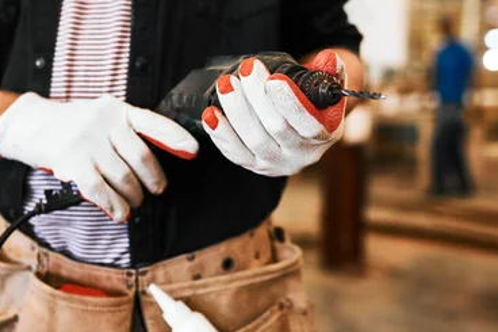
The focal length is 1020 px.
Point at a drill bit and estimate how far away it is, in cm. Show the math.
Pixel: (355, 94)
Edge pixels: (329, 90), (386, 96)
Span in the image = sqrt((386 - 329)^2 + (96 - 90)^2) = 57 px
Real span ≈ 5.3 cm
Depth = focal length * real span / span in the image = 1020 * 5.3 / 57 = 94.8 cm
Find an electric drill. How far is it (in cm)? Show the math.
Pixel: (218, 67)
Edge pixels: (159, 105), (380, 94)
Span in the image = sqrt((380 - 159)^2 + (105 - 94)^2) = 221 px
Real span ≈ 22.7 cm
Depth = focal length * real span / span in the image = 1020 * 22.7 / 221 = 104.8 cm
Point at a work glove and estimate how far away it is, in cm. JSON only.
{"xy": [92, 147], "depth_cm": 105.7}
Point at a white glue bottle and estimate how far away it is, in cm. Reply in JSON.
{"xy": [184, 320], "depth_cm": 111.1}
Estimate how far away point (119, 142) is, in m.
1.056
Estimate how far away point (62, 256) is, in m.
1.167
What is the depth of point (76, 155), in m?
1.062
